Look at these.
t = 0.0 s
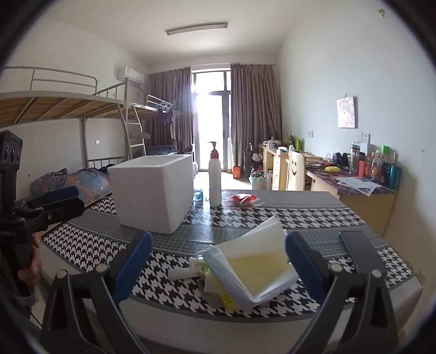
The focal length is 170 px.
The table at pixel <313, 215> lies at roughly 429 millimetres from the camera.
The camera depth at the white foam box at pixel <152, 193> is 334 millimetres.
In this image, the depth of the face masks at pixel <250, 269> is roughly 203 millimetres.
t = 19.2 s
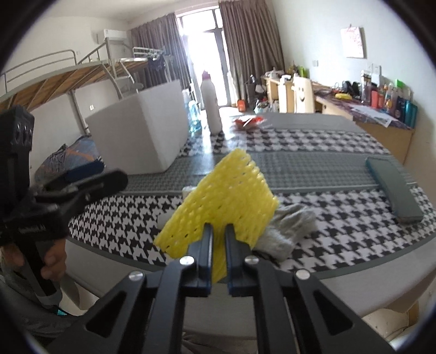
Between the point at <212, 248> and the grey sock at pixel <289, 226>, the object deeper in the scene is the grey sock at pixel <289, 226>.
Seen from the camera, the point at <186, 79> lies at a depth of 3105 millimetres.
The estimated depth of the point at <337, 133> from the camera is 338 millimetres.
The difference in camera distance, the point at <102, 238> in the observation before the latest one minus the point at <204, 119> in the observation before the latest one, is -3519 millimetres.
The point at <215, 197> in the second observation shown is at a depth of 123 millimetres.
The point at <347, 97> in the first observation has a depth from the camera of 1015 millimetres.
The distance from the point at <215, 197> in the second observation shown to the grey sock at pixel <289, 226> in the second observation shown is 93 millimetres.
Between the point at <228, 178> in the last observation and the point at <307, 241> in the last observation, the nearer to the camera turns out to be the point at <228, 178> in the last observation.
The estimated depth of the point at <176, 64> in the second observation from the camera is 2841 millimetres.
